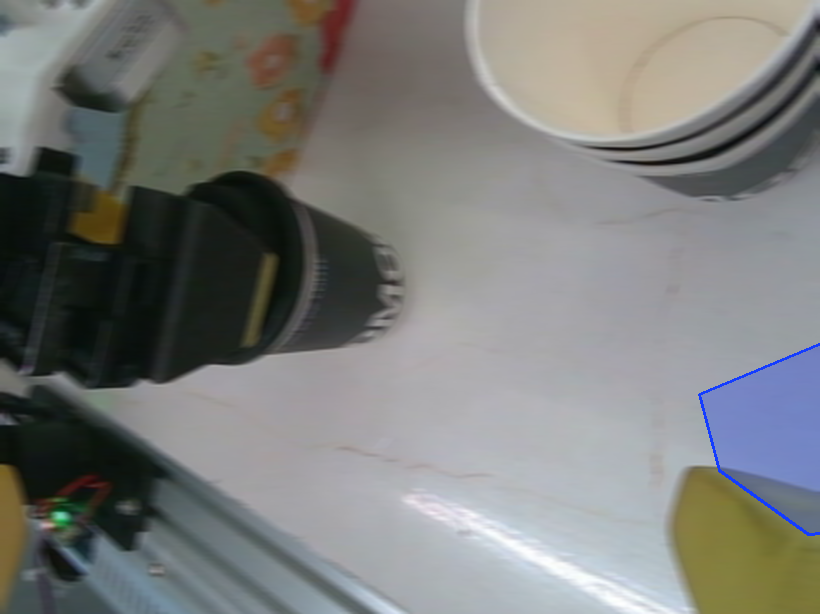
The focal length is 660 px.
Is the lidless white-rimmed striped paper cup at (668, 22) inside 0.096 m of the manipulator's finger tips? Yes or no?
No.
